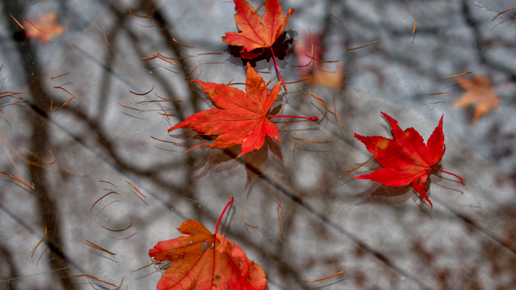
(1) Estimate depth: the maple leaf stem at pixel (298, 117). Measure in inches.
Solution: 9.2in
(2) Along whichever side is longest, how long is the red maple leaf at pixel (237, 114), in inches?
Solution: 2.9in
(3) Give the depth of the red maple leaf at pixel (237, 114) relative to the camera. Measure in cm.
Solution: 21.5cm
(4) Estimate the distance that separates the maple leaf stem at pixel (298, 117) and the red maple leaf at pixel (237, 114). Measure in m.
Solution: 0.034m
